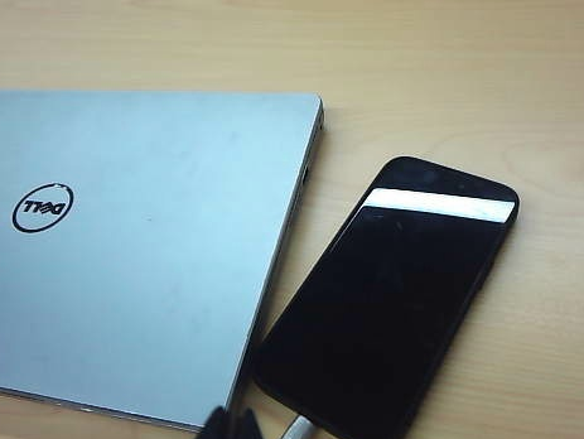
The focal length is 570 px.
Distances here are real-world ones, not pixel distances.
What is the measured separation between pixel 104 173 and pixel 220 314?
145 millimetres

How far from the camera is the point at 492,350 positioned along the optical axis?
10.86 inches

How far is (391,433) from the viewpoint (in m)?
0.251

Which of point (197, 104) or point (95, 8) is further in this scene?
point (95, 8)

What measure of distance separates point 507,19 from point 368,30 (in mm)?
104

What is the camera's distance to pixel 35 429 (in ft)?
0.966

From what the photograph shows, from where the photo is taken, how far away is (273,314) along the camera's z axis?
12.24 inches

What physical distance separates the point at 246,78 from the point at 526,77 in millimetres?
204

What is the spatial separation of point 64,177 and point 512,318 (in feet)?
0.945

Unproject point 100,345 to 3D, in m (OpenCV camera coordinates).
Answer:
(-0.098, 0.064, 0.295)

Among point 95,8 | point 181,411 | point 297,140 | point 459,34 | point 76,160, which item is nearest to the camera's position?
point 181,411

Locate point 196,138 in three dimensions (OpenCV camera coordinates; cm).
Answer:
(-6.4, -5.5, 38.3)

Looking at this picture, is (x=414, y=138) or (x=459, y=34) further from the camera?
(x=459, y=34)

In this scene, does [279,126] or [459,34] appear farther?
[459,34]

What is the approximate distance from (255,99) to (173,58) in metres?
0.128

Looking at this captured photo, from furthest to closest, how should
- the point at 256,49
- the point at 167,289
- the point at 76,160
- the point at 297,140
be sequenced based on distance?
the point at 256,49
the point at 76,160
the point at 297,140
the point at 167,289

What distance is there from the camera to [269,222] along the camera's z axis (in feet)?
1.065

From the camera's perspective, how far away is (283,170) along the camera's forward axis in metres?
0.348

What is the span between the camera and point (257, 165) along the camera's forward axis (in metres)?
0.355

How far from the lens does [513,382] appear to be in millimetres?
265

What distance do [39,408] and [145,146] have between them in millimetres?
173

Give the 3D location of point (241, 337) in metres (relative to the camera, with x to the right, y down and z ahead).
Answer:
(-0.025, 0.058, 0.282)

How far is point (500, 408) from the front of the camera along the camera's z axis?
0.850ft
